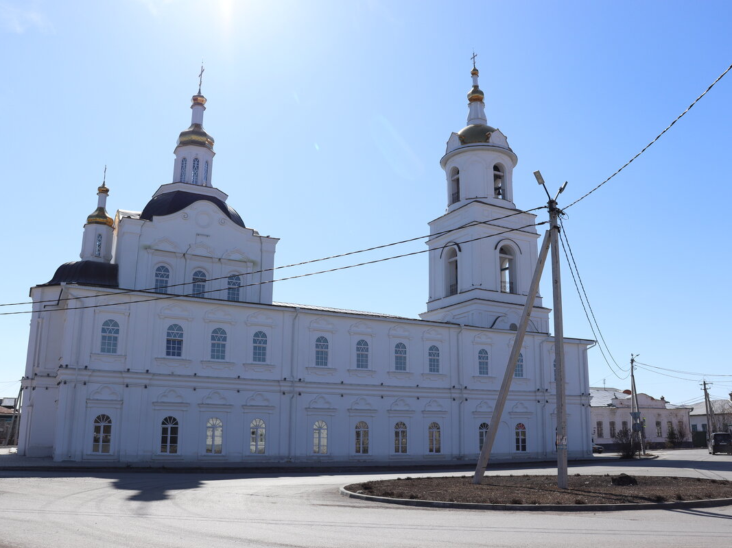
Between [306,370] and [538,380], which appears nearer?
[306,370]

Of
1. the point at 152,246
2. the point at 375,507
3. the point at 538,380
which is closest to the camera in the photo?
the point at 375,507

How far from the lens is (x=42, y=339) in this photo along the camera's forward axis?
31.3 meters

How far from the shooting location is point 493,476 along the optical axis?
19614mm

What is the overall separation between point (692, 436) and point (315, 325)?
45280mm

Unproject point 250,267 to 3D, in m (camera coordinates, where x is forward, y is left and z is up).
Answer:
(33.03, 5.64, 0.32)

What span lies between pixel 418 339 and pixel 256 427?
9402mm

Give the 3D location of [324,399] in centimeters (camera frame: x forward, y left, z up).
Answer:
(3074, 188, -575)

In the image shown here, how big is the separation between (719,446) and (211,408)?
99.7 ft

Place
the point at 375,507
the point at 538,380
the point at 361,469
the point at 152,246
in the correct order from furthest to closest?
1. the point at 538,380
2. the point at 152,246
3. the point at 361,469
4. the point at 375,507

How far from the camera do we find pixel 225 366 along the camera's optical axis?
94.6 feet

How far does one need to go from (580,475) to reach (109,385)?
17871 millimetres

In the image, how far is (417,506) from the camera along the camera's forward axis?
12.9 meters

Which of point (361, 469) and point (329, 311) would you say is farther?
point (329, 311)

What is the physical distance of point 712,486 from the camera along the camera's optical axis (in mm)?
15576

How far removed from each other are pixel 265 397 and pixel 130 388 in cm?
564

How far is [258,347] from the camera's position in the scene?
2975 cm

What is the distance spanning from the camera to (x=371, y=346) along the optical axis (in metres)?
32.5

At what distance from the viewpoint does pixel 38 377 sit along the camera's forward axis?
30.4 m

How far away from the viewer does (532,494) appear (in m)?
14.2

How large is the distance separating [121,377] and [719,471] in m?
22.3

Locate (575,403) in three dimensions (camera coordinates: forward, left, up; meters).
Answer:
(38.03, -11.90, -7.39)

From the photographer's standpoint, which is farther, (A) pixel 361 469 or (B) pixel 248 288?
(B) pixel 248 288
